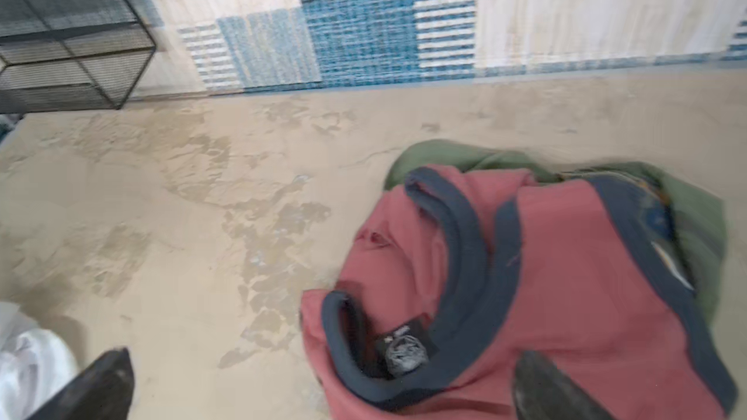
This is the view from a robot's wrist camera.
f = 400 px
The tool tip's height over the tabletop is 9.4 inches.
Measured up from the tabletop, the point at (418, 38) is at 1.6 inches.
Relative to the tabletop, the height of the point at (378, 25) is 2.6 inches.
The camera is 13.4 inches above the tabletop.
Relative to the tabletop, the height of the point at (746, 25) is 0.9 inches.
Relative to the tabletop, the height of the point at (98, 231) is 0.0 inches.
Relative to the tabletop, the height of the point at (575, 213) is 4.3 inches.
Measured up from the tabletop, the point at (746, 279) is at 0.0 inches.
